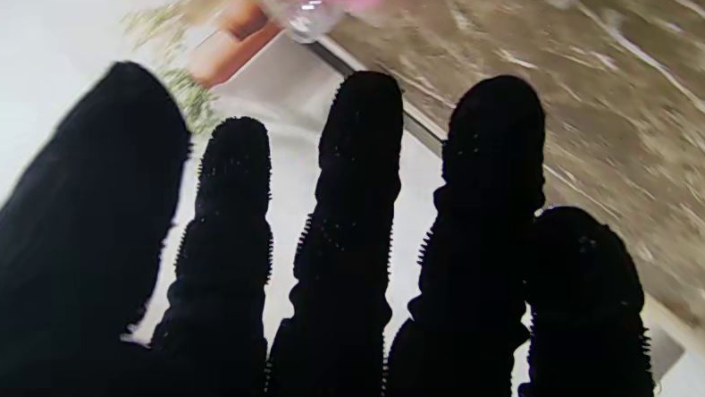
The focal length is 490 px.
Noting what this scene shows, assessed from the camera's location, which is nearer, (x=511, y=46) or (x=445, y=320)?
(x=445, y=320)

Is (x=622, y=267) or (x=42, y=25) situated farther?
(x=42, y=25)

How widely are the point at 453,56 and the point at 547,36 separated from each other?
0.105 meters

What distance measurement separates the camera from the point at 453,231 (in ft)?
0.330

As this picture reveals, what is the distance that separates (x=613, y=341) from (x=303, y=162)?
1.928 ft

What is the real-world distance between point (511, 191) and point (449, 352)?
1.29 inches

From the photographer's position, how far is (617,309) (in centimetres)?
10.4

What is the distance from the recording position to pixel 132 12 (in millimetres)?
741

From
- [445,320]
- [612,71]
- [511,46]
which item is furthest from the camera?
[511,46]

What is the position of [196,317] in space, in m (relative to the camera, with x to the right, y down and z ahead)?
(-0.034, 0.025, 0.102)

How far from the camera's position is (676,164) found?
0.317 metres

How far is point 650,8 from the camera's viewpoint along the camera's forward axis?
0.245 meters

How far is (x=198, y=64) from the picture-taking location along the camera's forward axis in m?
0.714

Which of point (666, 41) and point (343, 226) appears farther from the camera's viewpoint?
point (666, 41)

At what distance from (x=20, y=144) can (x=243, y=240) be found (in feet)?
2.486

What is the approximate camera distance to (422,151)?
0.666 metres

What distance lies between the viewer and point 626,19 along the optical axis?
0.260 metres

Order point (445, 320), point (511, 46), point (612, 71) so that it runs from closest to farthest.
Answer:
point (445, 320)
point (612, 71)
point (511, 46)

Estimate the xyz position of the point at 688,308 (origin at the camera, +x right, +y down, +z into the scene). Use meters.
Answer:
(0.275, 0.090, 0.450)

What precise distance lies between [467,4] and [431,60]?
101 mm

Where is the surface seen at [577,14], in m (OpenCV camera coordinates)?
(0.121, -0.101, 0.280)

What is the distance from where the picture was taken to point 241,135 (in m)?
0.123

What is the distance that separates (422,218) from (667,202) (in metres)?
0.315
